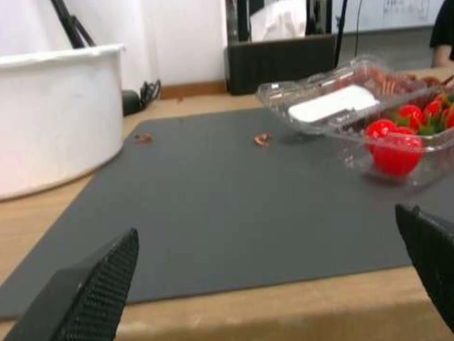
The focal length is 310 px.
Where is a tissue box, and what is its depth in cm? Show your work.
Position in the image: (252, 63)
Opposite edges: (225, 70), (333, 59)
Span in pixels = √((333 − 225)² + (70 − 59)²) = 109 px
True span ≈ 23.3 cm
Depth = focal length × true span ÷ span in pixels = 310 × 23.3 ÷ 109 = 66.3 cm
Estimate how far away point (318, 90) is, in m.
0.392
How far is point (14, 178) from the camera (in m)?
0.287
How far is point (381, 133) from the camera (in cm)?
26.6
